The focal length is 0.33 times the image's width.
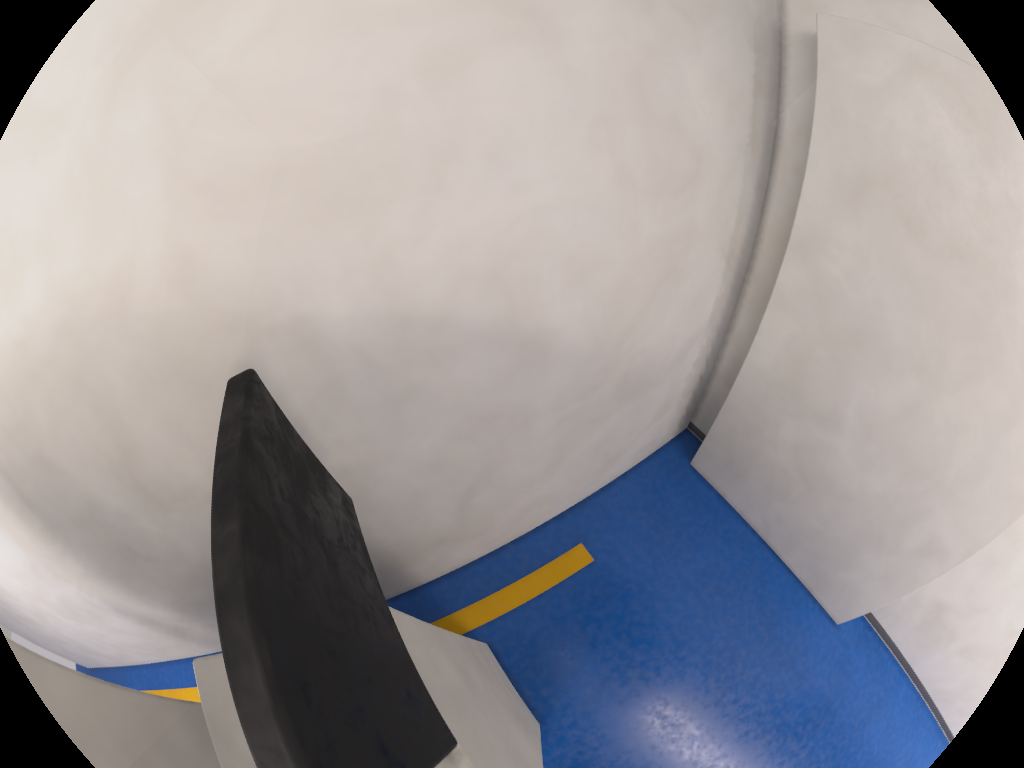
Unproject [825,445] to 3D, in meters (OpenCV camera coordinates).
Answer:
(1.468, 0.288, 1.104)

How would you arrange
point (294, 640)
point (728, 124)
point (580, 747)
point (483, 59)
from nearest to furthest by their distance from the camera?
point (294, 640) < point (483, 59) < point (728, 124) < point (580, 747)

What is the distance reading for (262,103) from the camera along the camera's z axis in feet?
0.993

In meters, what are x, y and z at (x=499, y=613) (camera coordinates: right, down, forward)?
(-0.066, 1.208, 1.518)

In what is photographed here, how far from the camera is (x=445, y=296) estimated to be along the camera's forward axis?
0.722 meters

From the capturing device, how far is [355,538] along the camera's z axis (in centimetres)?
49.4

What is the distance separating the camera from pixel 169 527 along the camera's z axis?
1.966 feet

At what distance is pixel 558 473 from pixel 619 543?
2.205 ft

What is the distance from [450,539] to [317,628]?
131.8cm

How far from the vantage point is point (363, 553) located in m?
0.491

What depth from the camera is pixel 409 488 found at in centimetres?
106.2

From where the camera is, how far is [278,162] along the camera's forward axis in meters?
0.384

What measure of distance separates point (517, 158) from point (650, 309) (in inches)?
30.11

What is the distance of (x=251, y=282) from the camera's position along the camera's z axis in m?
0.476

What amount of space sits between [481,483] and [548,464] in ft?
1.089

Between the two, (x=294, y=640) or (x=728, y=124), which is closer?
(x=294, y=640)

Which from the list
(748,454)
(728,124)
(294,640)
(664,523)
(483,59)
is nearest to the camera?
(294,640)

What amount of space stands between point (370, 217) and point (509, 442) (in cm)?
86.6

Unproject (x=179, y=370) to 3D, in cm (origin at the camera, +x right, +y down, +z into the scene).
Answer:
(-67.8, -2.8, 46.1)

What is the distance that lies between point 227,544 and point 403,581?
1626 millimetres

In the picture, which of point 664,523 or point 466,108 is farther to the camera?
point 664,523

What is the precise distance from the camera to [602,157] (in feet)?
2.230

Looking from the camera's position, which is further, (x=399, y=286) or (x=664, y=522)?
(x=664, y=522)
